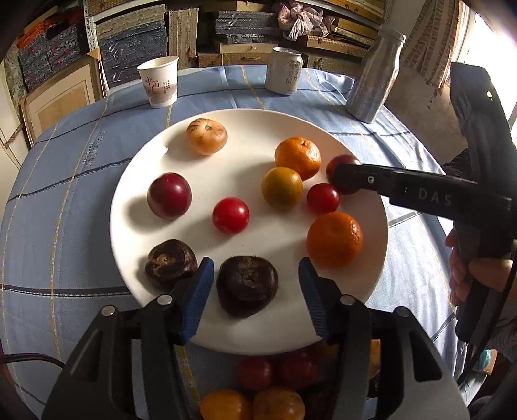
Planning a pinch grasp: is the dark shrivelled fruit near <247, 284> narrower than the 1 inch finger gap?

no

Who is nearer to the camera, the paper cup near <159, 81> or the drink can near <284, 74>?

the paper cup

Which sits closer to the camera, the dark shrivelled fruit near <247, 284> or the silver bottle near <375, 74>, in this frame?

the dark shrivelled fruit

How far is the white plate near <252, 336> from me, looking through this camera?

4.4 inches

